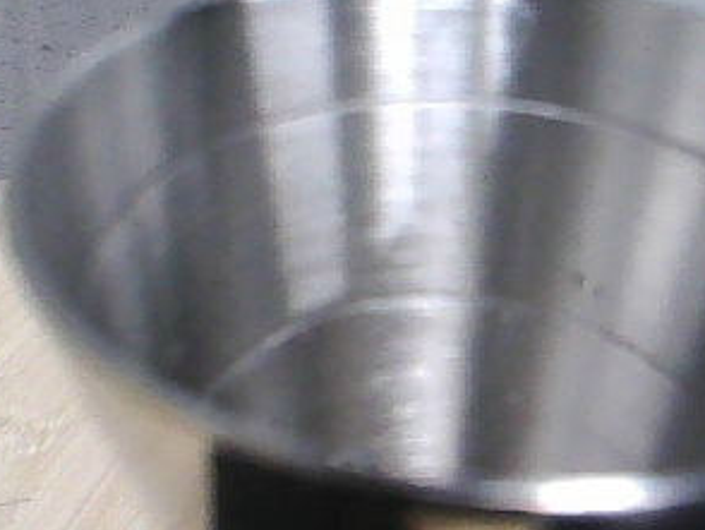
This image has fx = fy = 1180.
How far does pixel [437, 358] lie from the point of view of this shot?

11.8cm.

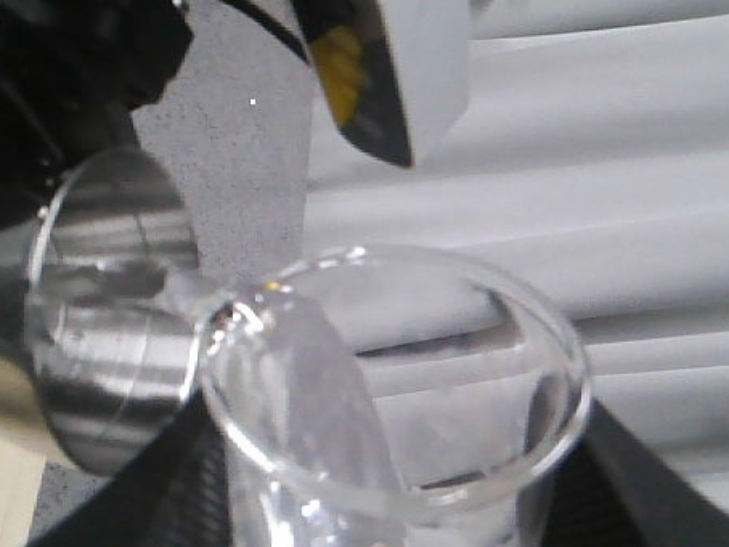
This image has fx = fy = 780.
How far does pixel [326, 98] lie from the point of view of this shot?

17.2cm.

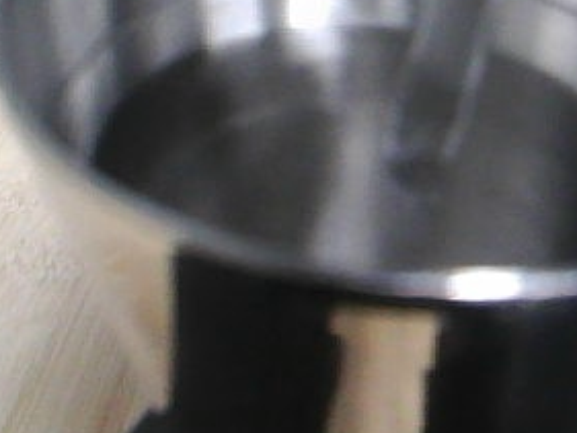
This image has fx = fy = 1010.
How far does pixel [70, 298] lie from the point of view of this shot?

27.1cm.

